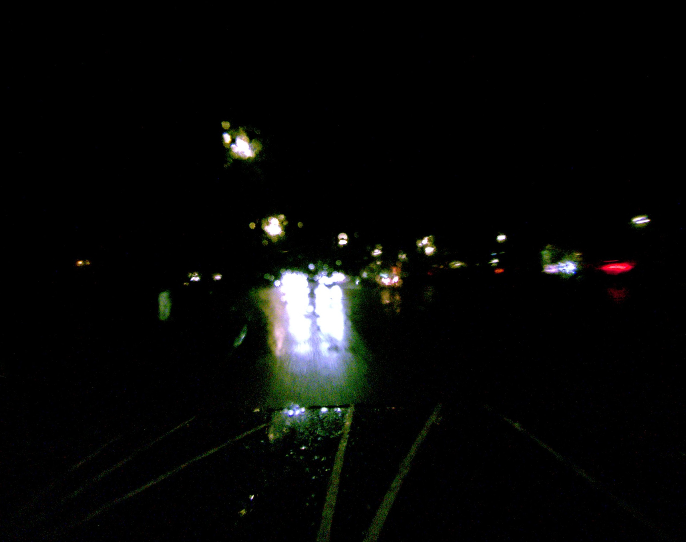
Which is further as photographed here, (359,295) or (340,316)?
(359,295)

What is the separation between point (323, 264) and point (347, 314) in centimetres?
5820

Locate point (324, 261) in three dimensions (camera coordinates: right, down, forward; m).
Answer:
(-4.69, -2.54, 67.05)

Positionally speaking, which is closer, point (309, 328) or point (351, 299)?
point (309, 328)

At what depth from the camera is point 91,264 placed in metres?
58.2

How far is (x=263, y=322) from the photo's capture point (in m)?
9.61

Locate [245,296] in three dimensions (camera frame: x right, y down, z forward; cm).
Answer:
(-827, 214, 2248)

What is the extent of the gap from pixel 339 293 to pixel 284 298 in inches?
160

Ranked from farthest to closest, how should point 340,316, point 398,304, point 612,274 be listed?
point 612,274 > point 398,304 > point 340,316

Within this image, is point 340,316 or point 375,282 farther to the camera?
point 375,282

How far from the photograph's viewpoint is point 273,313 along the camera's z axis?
11.6 m

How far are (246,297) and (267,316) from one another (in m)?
10.8

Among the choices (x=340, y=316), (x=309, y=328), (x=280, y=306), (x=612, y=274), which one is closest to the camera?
(x=309, y=328)

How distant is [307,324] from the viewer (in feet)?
28.6

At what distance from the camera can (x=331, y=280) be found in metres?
31.9

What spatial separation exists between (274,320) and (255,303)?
690cm

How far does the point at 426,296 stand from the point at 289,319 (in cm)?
766

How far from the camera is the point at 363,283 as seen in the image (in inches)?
872

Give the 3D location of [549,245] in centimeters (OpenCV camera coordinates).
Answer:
(515, -63, 631)

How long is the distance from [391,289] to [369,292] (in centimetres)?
292

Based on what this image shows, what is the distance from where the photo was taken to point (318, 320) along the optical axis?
9.39m

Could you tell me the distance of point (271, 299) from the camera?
1830cm

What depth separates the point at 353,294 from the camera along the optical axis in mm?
17802
